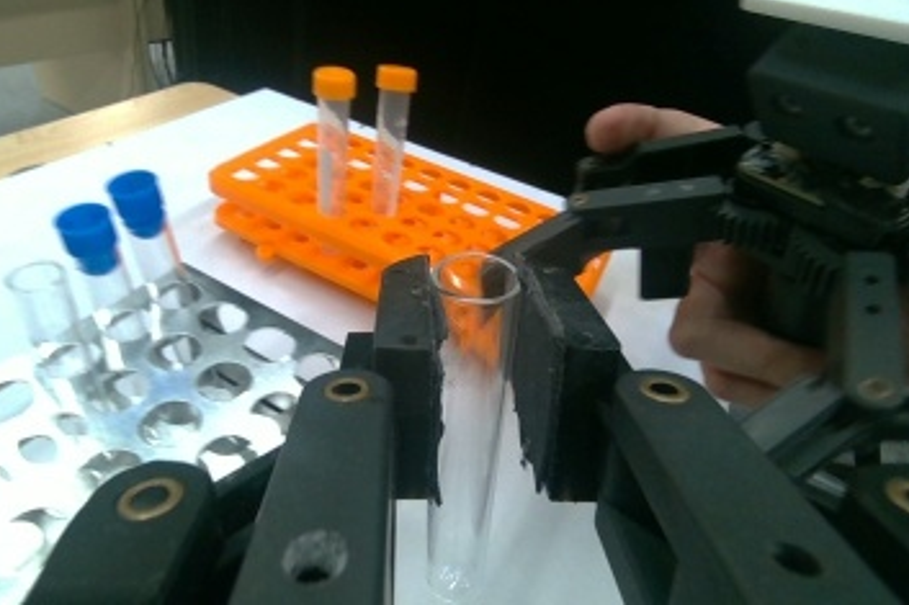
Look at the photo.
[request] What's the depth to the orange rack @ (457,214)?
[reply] Somewhere near 35.7 centimetres.
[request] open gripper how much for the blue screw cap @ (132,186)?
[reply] Close to 1.4 centimetres.
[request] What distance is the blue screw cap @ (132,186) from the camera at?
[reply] It's roughly 18.6 centimetres from the lens.
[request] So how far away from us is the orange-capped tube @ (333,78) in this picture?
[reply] It's about 28.6 centimetres away.
